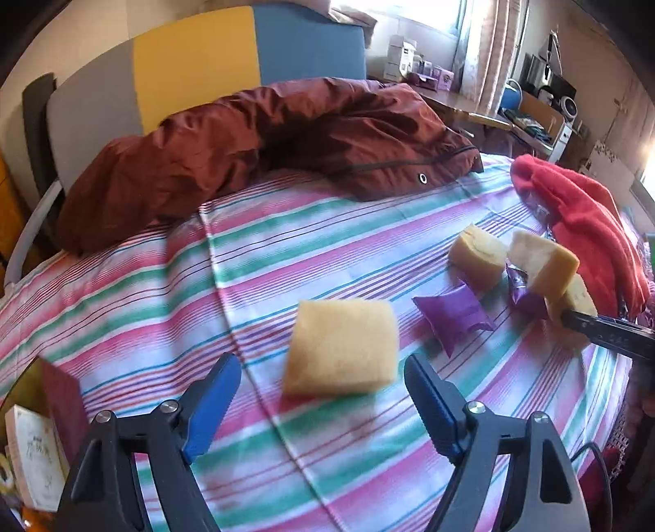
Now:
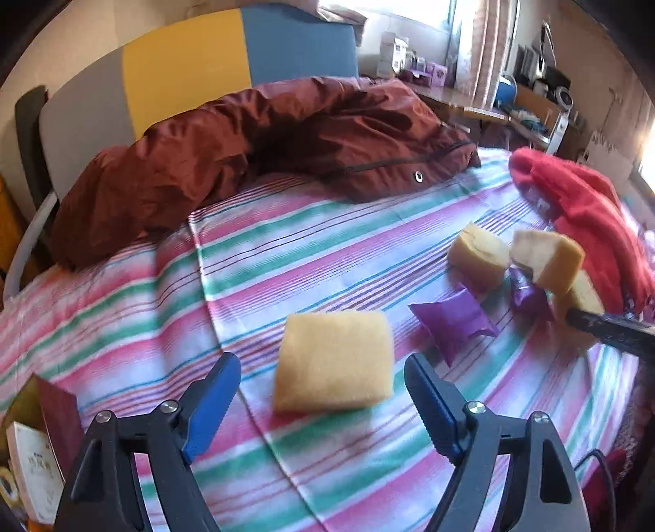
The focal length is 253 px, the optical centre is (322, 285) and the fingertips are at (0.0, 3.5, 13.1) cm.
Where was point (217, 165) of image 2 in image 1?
[229, 159]
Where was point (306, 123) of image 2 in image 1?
[317, 122]
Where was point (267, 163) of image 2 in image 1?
[278, 160]
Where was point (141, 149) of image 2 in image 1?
[158, 139]
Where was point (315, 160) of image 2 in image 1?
[325, 159]
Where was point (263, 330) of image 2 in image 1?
[273, 317]
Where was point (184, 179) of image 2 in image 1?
[197, 170]
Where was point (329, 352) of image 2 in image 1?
[339, 338]
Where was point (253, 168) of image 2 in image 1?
[263, 163]
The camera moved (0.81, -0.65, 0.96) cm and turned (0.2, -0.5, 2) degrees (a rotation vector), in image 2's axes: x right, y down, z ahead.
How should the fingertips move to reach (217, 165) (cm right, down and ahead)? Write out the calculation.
Match in image 1: (229, 159)
Lens distortion: too large to triangulate
Depth ~ 22.1 cm
Right of the camera ~ -10.7 cm
Down from the camera ~ -12.3 cm
Offset = (right, down, depth) - fingertips = (-10.7, -12.3, 22.1) - (0.0, 3.5, 13.1) = (-10.7, -15.8, 9.0) cm
Between the fingers? no
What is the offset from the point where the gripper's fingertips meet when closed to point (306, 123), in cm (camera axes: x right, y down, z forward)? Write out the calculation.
Match in image 1: (317, 122)
Lens distortion: too large to triangulate
Depth ~ 25.2 cm
Right of the camera ~ -1.9 cm
Down from the camera ~ -19.1 cm
Offset = (right, down, depth) - fingertips = (-1.9, -19.1, 25.2) - (0.0, 3.5, 13.1) = (-1.9, -22.6, 12.1) cm
Between the fingers? no
